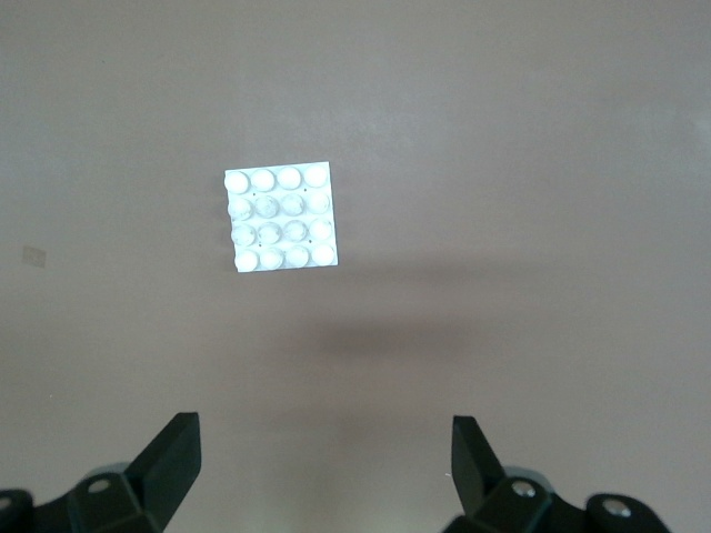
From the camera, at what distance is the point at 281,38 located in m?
0.51

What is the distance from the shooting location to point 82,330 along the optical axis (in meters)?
0.57

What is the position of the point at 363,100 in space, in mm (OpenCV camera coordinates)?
(7, -203, 517)

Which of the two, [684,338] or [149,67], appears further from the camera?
[684,338]

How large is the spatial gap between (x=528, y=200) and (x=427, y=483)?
0.41m

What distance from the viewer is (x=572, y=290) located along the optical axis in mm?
551

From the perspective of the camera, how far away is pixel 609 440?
1.915 feet

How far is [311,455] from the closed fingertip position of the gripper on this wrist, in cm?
48.0

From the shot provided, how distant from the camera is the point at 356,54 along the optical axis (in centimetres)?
50.8

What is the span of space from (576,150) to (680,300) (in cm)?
24.1

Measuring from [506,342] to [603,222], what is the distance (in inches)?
7.65

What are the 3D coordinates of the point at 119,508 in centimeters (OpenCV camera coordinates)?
(-5.5, 5.5, 9.8)

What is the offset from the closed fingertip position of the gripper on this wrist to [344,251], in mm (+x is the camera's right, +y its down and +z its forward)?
(-6, -81, 386)

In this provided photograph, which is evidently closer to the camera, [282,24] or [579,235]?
[282,24]

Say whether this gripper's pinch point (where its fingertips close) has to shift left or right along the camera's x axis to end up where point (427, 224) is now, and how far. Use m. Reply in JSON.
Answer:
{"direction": "right", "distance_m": 0.097}

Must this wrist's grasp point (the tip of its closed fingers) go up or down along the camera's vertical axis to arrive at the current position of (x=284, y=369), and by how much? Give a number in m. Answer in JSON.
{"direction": "down", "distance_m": 0.076}

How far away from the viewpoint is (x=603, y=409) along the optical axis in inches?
22.70

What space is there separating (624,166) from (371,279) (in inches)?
13.46

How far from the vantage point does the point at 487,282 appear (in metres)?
0.55

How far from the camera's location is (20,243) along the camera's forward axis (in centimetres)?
55.3

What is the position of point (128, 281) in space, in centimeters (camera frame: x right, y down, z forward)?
(-30.1, 1.7, 56.0)

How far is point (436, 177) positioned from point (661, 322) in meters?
0.35

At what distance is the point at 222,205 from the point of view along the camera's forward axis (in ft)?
1.78

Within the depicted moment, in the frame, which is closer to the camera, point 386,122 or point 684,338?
point 386,122

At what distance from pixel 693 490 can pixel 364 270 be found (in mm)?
552
